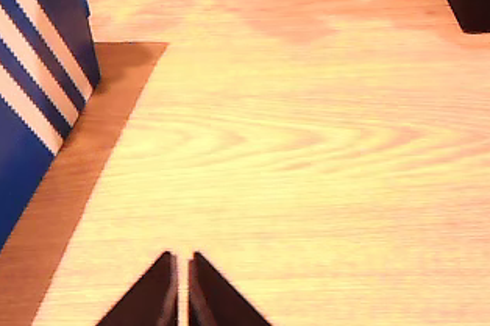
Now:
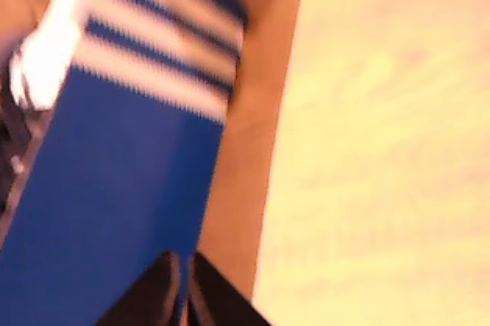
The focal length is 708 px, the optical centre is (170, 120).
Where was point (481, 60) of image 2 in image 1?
[287, 149]
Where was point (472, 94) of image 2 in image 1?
[275, 173]
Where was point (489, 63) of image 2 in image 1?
[293, 153]
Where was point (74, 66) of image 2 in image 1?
out of view
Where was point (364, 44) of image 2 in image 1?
[196, 119]
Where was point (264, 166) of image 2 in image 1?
[82, 198]
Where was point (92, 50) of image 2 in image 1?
out of view
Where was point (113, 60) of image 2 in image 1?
out of view
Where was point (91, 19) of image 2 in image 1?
out of view
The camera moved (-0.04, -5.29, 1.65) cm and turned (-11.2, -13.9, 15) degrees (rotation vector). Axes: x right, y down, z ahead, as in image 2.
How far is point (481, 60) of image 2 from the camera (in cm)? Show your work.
Same point in image 1: (287, 149)
Lens distortion: small
With the camera's turn undone = (287, 149) rotated by (11.2, 13.9, -15) degrees = (462, -51)
Parallax in y = -51 − 60 = -111 px
Pixels from centre = -51 − 120 = -171 px
Depth = (focal length × move down − pixels from centre × move ahead) / parallax = (708 × (-5.29) − (-171) × 1.65) / (-111) = (-3745.32 − (-282.15)) / (-111) = -3463.17 / (-111) = 31.2 cm
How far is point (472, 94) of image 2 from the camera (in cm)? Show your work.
Same point in image 1: (275, 173)
Lens distortion: small
With the camera's turn undone = (275, 173) rotated by (11.2, 13.9, -15) degrees = (454, -21)
Parallax in y = -21 − 94 = -115 px
Pixels from centre = -21 − 120 = -141 px
Depth = (focal length × move down − pixels from centre × move ahead) / parallax = (708 × (-5.29) − (-141) × 1.65) / (-115) = (-3745.32 − (-232.65)) / (-115) = -3512.67 / (-115) = 30.5 cm
